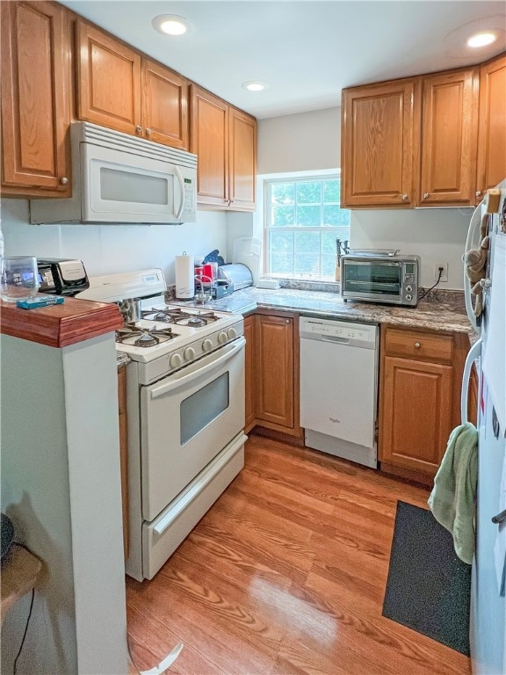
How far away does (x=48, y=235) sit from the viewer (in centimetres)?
200

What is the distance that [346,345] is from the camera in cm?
239

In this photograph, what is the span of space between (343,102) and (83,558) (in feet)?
8.81

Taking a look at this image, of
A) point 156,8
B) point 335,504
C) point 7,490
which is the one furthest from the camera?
point 335,504

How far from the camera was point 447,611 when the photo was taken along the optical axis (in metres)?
1.55

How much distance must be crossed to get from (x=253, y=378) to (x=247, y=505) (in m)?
0.86

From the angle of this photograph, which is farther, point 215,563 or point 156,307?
point 156,307

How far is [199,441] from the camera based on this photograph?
196 centimetres

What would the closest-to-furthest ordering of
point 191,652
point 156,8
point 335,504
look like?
point 191,652 → point 156,8 → point 335,504

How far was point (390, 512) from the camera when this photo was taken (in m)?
2.11

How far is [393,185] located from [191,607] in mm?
2381

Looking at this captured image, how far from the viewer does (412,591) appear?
164cm

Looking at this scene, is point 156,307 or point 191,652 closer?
point 191,652

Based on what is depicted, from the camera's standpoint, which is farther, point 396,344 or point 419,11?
point 396,344

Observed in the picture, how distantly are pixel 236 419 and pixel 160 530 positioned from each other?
79cm

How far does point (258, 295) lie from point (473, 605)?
2120 millimetres

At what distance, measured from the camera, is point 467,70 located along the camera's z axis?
2180 mm

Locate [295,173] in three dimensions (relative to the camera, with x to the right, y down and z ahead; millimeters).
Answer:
(326, -1255, 3150)

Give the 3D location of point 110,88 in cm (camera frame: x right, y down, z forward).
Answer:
(-65, -114, 189)

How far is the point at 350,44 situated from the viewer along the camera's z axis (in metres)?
1.94

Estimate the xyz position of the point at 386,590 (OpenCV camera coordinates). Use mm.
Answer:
(536, 1016, 1655)

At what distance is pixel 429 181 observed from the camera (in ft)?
7.70

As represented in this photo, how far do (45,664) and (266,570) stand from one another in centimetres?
95
